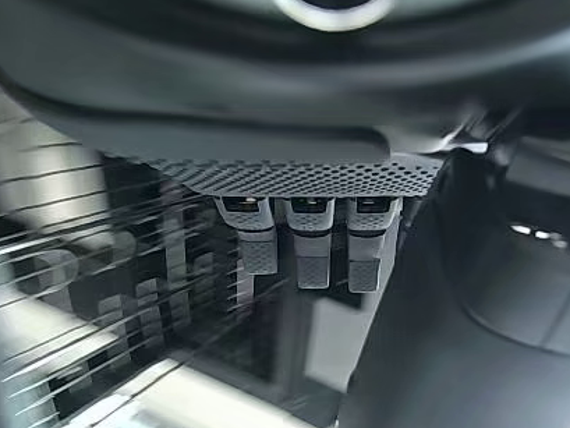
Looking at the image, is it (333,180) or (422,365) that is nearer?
(422,365)

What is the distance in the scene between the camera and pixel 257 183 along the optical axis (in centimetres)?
10.2

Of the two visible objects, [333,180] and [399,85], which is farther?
[333,180]

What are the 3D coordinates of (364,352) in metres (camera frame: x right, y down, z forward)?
(0.015, 0.027, 0.078)

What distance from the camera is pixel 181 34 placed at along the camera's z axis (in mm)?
54

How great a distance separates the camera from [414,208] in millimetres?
140

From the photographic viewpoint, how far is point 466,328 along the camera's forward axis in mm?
57

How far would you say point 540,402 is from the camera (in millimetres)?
55

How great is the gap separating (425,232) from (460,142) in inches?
0.54

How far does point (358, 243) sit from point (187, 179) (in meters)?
0.086

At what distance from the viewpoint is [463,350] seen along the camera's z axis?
0.191 ft

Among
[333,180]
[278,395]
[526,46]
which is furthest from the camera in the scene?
[278,395]

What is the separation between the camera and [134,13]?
0.175 ft

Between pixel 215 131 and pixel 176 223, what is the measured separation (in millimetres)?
458

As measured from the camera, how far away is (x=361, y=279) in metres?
0.185

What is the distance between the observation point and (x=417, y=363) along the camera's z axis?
2.51 inches

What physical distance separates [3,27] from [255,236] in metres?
0.117

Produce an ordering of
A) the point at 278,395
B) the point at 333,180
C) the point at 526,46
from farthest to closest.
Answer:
the point at 278,395 > the point at 333,180 > the point at 526,46

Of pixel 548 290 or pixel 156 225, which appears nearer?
pixel 548 290

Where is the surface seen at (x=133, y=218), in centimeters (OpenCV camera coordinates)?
(-16.5, 0.7, 50.3)

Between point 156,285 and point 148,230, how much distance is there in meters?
0.064

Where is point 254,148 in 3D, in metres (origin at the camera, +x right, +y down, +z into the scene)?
(-0.004, -0.010, 0.068)
